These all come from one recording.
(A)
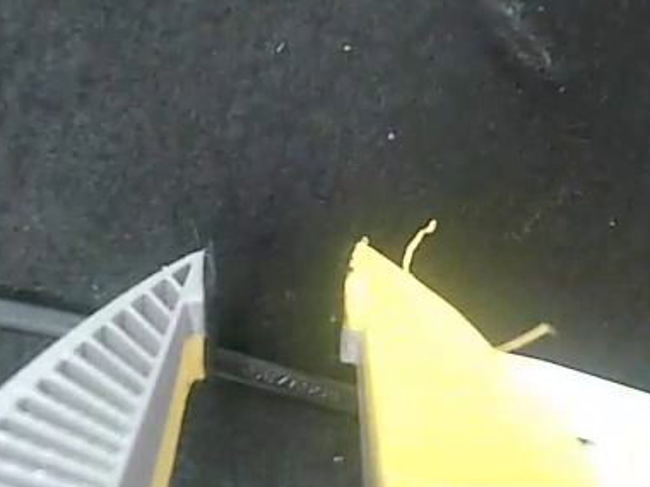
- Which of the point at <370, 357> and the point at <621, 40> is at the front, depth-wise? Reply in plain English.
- The point at <370, 357>, it seems.
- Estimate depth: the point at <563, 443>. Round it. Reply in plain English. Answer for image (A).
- Looks like 9 cm.
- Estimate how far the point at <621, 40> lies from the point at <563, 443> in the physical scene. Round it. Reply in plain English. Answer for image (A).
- About 9 cm.
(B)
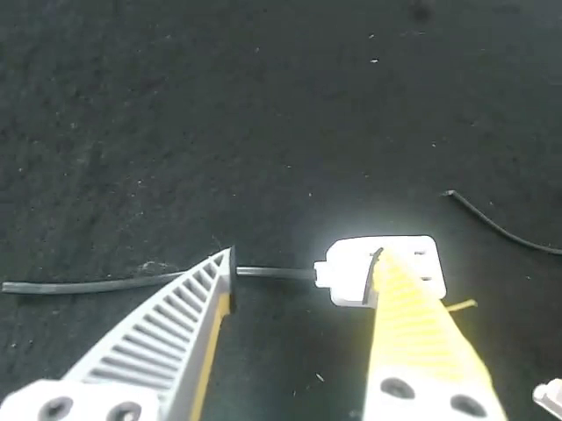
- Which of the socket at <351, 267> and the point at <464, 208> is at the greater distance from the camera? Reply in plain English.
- It's the point at <464, 208>.
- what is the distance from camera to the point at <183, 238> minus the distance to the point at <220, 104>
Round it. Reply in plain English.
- Roughly -4 cm.
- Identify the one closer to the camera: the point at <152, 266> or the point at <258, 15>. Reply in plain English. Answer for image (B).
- The point at <152, 266> is closer to the camera.
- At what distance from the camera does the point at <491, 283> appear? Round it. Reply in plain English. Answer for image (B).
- The point at <491, 283> sits about 21 cm away.
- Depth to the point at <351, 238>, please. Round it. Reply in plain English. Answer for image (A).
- The depth is 14 cm.
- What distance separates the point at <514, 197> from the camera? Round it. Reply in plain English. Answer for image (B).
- 23 cm.
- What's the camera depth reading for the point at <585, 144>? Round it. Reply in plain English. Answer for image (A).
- Roughly 15 cm.
